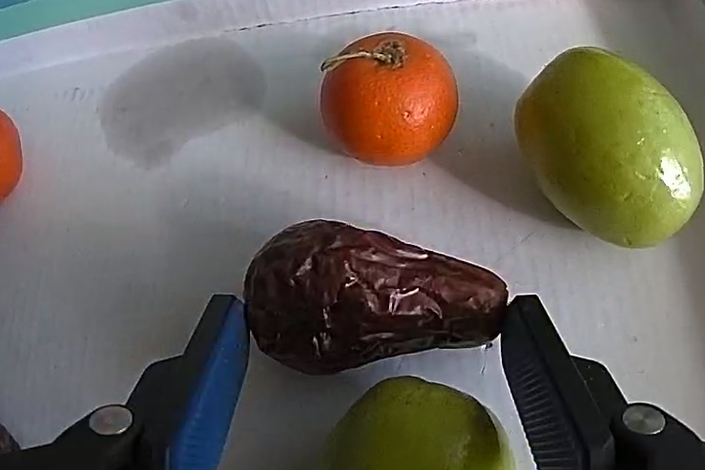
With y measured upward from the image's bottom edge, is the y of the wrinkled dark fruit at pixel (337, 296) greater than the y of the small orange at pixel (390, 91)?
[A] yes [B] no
B

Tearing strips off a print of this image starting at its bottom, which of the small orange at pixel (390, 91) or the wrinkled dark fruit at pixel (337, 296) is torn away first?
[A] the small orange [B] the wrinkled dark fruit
B

